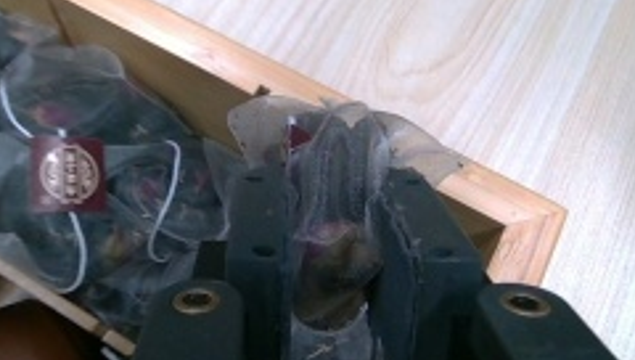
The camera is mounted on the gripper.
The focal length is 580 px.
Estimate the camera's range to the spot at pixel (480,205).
5.6 in from the camera.
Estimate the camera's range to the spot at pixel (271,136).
4.9 in from the camera.
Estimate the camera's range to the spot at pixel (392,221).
3.6 in from the camera.
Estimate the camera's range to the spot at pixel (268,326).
3.1 in from the camera.
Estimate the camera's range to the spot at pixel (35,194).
5.8 in from the camera.
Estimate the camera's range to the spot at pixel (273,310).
3.1 in from the camera.
